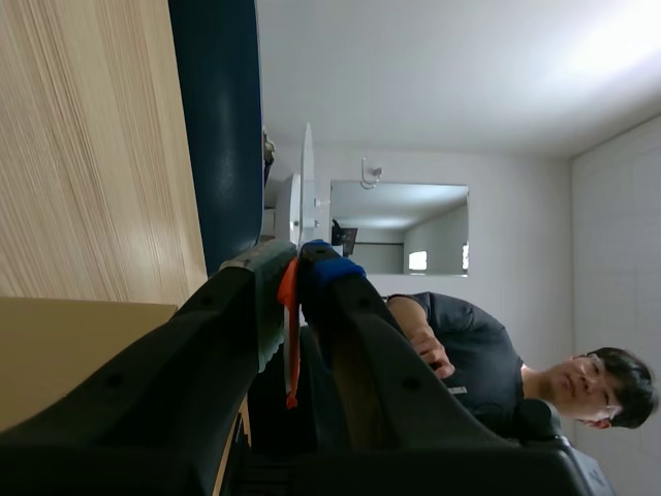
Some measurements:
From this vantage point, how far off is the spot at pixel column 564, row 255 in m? 2.67
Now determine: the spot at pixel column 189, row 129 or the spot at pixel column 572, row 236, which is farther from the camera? spot at pixel column 572, row 236
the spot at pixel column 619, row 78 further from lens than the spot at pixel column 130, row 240 Yes
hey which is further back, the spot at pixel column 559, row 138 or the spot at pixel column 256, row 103 spot at pixel column 559, row 138
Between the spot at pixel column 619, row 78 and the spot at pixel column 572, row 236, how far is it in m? 1.22
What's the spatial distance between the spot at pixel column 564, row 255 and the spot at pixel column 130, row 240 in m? 2.87
